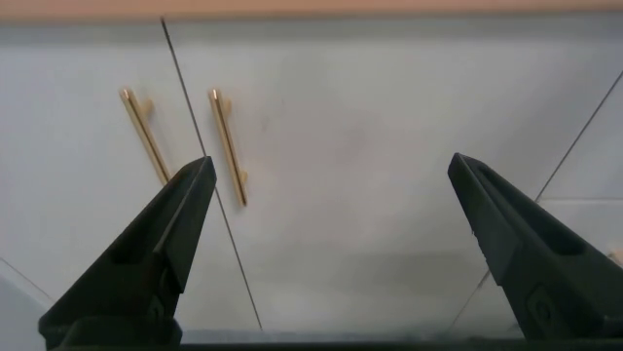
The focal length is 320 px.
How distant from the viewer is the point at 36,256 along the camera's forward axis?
48.4 cm

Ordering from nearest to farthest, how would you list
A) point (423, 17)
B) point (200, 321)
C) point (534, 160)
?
1. point (423, 17)
2. point (534, 160)
3. point (200, 321)

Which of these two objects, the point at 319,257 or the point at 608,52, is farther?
the point at 319,257

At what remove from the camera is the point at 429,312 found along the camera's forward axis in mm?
597

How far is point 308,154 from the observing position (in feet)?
1.033

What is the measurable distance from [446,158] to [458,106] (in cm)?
6.0

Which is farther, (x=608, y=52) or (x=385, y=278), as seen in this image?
(x=385, y=278)

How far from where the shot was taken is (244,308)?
0.609m

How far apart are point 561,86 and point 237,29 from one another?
261 mm

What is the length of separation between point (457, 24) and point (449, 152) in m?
0.124

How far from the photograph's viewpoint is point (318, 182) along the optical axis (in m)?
0.343

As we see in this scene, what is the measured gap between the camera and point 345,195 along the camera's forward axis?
1.171 ft

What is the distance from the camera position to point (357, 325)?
0.660m

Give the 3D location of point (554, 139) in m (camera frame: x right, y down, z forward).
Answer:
(0.230, -0.035, 0.293)

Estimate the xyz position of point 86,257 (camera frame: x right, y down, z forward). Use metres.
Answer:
(-0.343, 0.123, 0.482)

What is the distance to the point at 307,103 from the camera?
27.3cm

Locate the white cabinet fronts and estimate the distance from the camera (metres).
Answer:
[390,146], 0.305 metres

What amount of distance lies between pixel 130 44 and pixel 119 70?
0.028 meters
